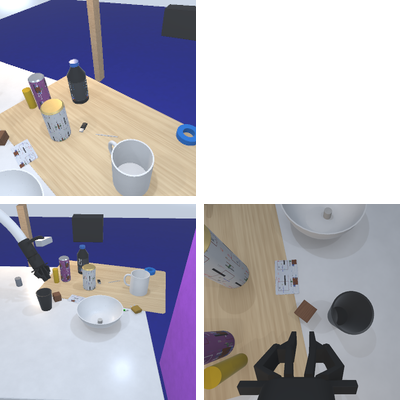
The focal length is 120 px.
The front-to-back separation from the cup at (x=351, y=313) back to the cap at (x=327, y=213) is 2 inches.
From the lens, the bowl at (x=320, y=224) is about 12 inches away.
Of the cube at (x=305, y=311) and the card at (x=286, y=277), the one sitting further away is the card.
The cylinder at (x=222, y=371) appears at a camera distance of 7 inches.
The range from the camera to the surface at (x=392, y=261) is 11 inches.
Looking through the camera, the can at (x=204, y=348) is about 7 inches away.
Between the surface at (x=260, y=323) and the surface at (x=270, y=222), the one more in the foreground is the surface at (x=260, y=323).
